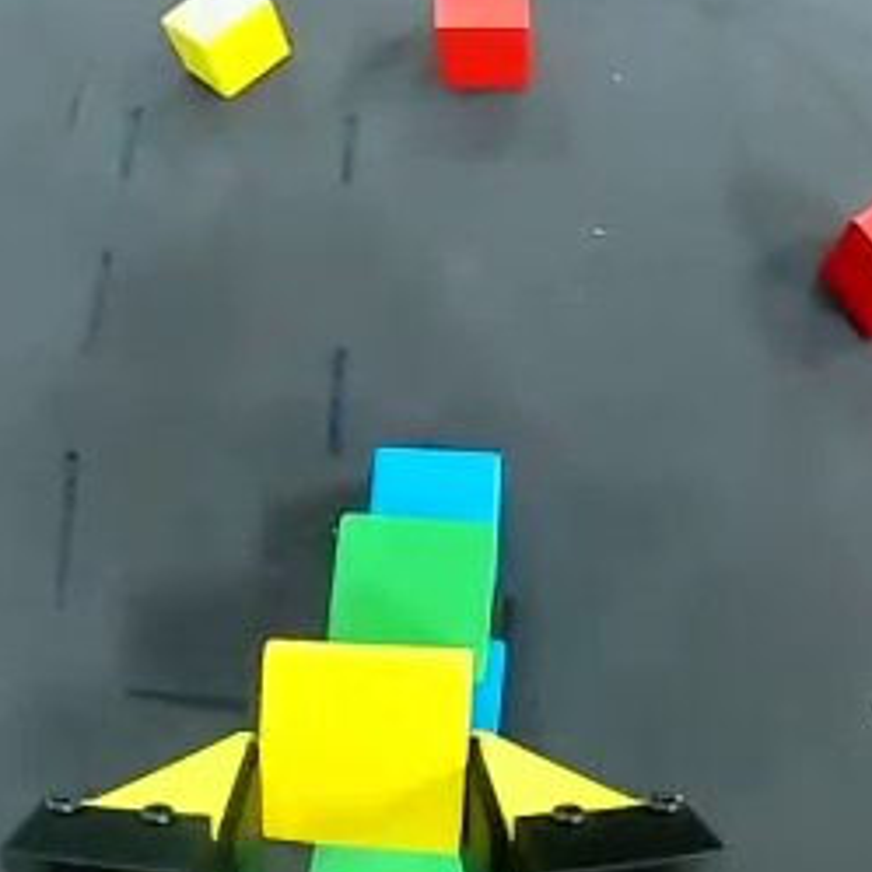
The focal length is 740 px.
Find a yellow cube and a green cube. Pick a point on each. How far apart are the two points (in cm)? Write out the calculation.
Yellow cube: pixel (229, 36), depth ≈ 22.2 cm
Green cube: pixel (414, 579), depth ≈ 13.5 cm
Gap across the image ≈ 17.8 cm
Depth gap = 22.2 - 13.5 = 8.7 cm
Distance = √(gap across the image² + depth gap²) = √(17.8² + 8.7²) = 19.8 cm
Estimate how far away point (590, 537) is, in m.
0.188
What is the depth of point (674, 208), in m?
0.207
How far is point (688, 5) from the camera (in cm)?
22.7
